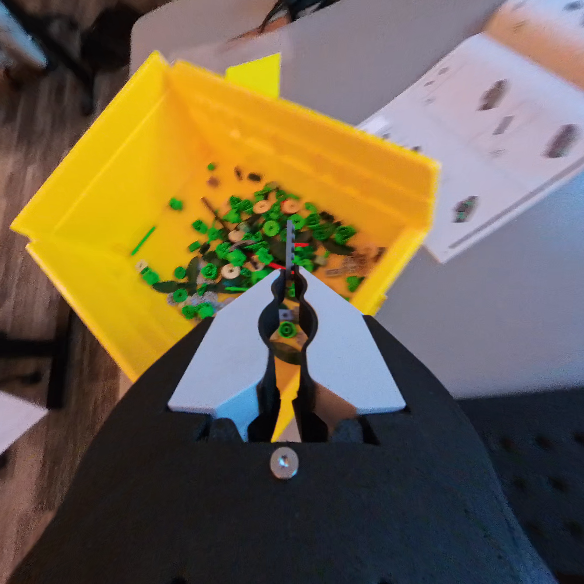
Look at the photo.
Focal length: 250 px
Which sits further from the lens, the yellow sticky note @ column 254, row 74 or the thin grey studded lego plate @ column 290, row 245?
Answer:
yellow sticky note
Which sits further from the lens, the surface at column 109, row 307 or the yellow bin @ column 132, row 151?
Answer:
yellow bin @ column 132, row 151
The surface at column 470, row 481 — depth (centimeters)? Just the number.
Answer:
5.1
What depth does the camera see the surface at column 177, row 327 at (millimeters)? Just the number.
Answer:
239
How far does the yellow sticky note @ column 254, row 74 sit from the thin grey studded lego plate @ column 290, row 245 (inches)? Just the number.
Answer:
12.8
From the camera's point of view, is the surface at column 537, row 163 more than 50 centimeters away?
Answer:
no
